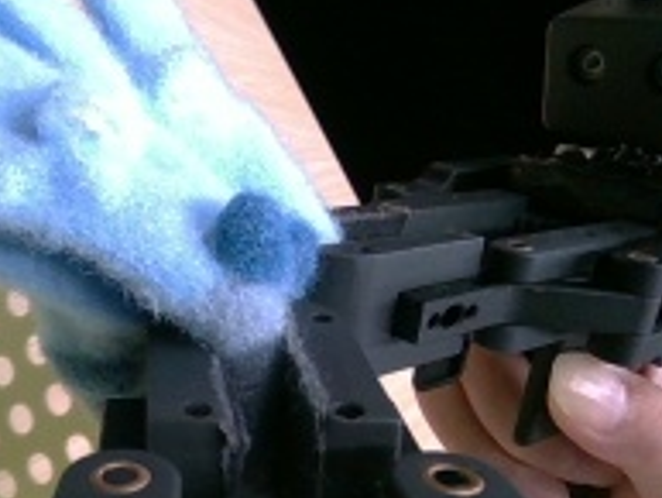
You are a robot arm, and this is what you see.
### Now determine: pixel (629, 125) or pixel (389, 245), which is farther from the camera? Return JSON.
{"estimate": "pixel (629, 125)"}

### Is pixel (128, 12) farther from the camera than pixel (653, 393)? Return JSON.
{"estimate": false}

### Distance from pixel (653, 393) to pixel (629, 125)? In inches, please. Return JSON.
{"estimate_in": 2.6}

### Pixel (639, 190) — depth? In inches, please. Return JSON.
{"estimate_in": 7.5}

